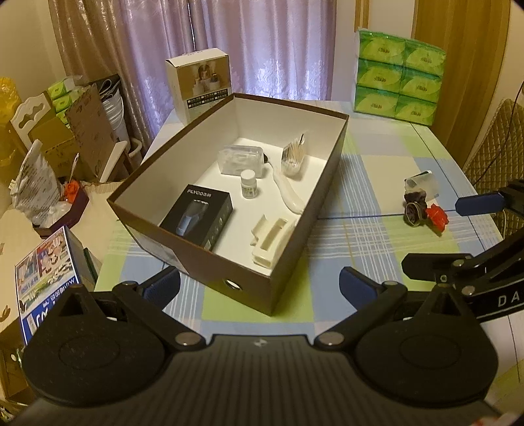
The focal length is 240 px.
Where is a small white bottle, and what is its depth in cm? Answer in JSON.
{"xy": [248, 181], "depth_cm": 40.6}
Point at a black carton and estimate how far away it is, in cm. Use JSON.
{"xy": [200, 212], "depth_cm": 36.2}
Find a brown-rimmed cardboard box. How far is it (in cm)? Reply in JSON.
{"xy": [268, 123], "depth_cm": 50.0}
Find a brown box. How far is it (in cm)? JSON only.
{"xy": [90, 136], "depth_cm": 95.0}
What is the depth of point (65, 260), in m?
0.415
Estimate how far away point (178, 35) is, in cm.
113.0
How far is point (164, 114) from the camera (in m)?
1.531
